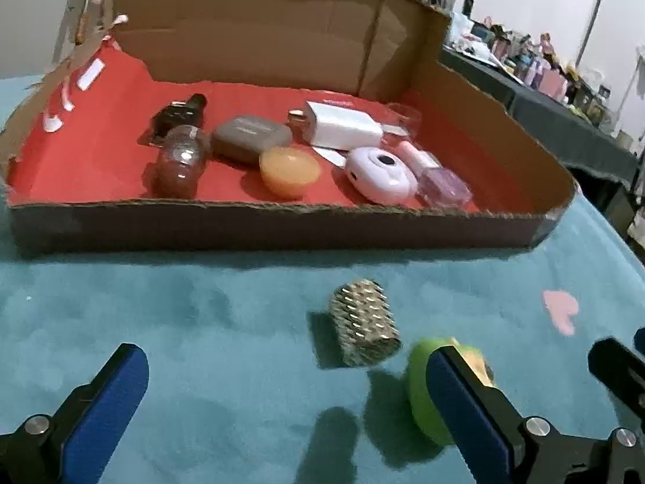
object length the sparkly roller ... 3.6 centimetres
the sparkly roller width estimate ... 2.4 centimetres
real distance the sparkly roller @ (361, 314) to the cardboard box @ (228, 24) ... 32.0 centimetres
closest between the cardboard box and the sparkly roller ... the sparkly roller
